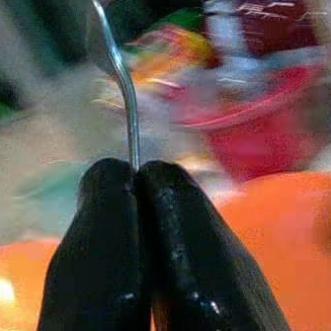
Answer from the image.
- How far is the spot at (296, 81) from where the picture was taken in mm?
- 354 millimeters.
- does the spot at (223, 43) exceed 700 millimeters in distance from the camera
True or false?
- False.
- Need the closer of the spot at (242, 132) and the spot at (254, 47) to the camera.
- The spot at (242, 132).
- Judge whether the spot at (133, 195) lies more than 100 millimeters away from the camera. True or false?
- False.
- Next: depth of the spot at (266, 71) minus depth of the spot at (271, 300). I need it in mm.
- 336 millimeters.
